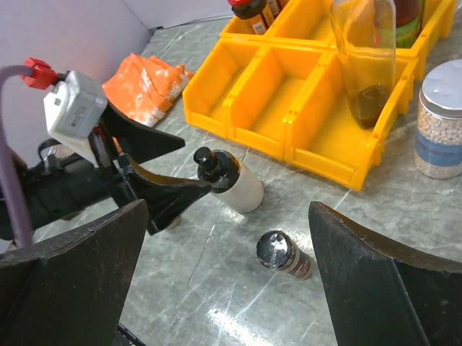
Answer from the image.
Are the gripper fingertips closer than 7 centimetres to the small dark bottle seen at 278,252?
Answer: No.
